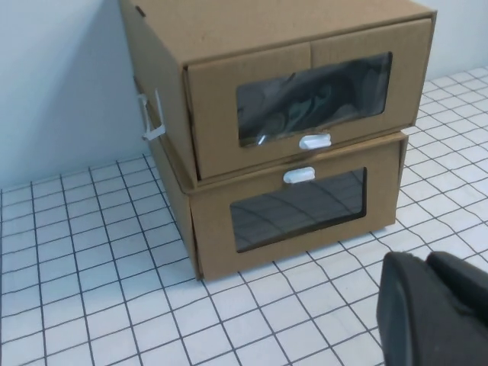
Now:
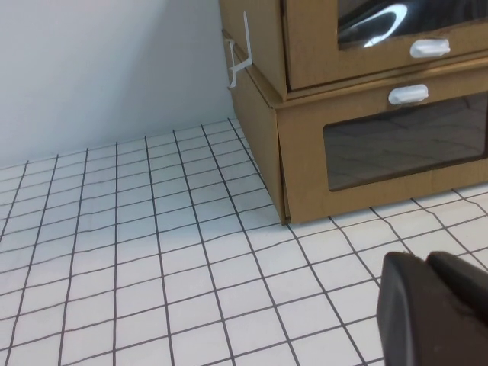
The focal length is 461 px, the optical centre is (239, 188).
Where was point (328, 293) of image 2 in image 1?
[236, 350]
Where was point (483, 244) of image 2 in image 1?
[359, 296]
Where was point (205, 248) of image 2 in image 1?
[128, 308]
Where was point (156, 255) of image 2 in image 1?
[82, 317]
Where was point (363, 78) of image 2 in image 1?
[262, 166]
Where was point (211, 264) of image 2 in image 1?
[134, 325]
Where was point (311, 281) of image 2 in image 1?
[222, 339]
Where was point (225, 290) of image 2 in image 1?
[148, 352]
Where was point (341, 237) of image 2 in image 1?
[248, 292]
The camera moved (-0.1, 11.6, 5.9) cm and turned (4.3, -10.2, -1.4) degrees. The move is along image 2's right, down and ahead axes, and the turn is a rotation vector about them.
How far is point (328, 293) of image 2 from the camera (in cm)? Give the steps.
Same point in image 1: (236, 350)
Lens distortion: small
Corrected for the turn = (236, 350) rotated by (-4.3, 10.2, 1.4) degrees = (315, 394)
Disparity in y = 394 - 293 = 101 px
Pixels from centre = 394 - 188 = 206 px
Depth = (focal length * move down - pixels from centre * move ahead) / disparity = (461 * 11.6 - 206 * 5.9) / 101 = (5347.6 - 1215.4) / 101 = 4132.2 / 101 = 40.9 cm
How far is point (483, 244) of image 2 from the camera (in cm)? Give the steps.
Same point in image 1: (359, 296)
Lens distortion: small
Corrected for the turn = (359, 296) rotated by (-4.3, 10.2, 1.4) degrees = (452, 346)
Disparity in y = 346 - 244 = 102 px
Pixels from centre = 346 - 188 = 158 px
Depth = (focal length * move down - pixels from centre * move ahead) / disparity = (461 * 11.6 - 158 * 5.9) / 102 = (5347.6 - 932.2) / 102 = 4415.4 / 102 = 43.3 cm
